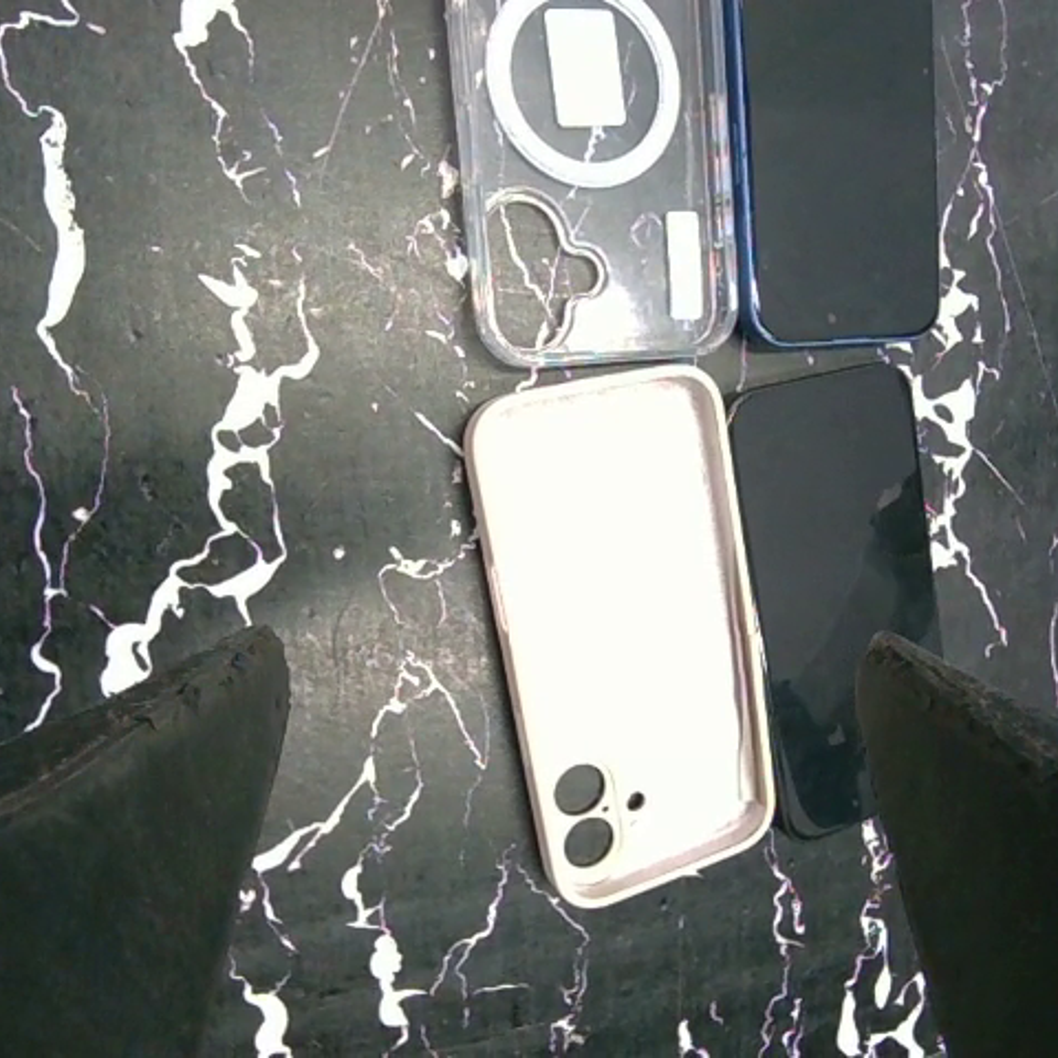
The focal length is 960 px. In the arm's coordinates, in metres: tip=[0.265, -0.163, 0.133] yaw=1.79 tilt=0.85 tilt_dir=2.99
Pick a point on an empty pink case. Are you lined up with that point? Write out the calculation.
Empty pink case: at (616, 629)
Spot straight below the gripper: (409, 560)
Gap right in the picture ≈ 0.060 m
Gap up in the picture ≈ -0.022 m
Picture right, in the arm's axes = (cos(yaw), sin(yaw)) = (cos(1.79), sin(1.79)) = (-0.217, 0.976)
Picture up, in the arm's axes = (-sin(yaw), cos(yaw)) = (-0.976, -0.217)
Move = gap right · picture right + gap up · picture up = 0.060 · (-0.217, 0.976) + (-0.022) · (-0.976, -0.217) = (0.008, 0.063) m
Goal = tip + move = (0.265, -0.163) + (0.008, 0.063) = (0.273, -0.100) m
Distance to move = √(0.008² + 0.063²) = 0.064 m
Lined up (within 0.02 m)? 0.064 ≥ 0.02, so no
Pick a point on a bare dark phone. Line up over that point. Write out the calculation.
Bare dark phone: at (834, 578)
Spot straight below the gripper: (409, 560)
Gap right in the picture ≈ 0.134 m
Gap up in the picture ≈ -0.010 m
Picture right, in the arm's axes = (cos(yaw), sin(yaw)) = (cos(1.79), sin(1.79)) = (-0.217, 0.976)
Picture up, in the arm's axes = (-sin(yaw), cos(yaw)) = (-0.976, -0.217)
Move = gap right · picture right + gap up · picture up = 0.134 · (-0.217, 0.976) + (-0.010) · (-0.976, -0.217) = (-0.019, 0.133) m
Goal = tip + move = (0.265, -0.163) + (-0.019, 0.133) = (0.246, -0.030) m
Distance to move = √((-0.019)² + 0.133²) = 0.134 m
Lined up to begin with (within 0.02 m)? 0.134 ≥ 0.02, so no
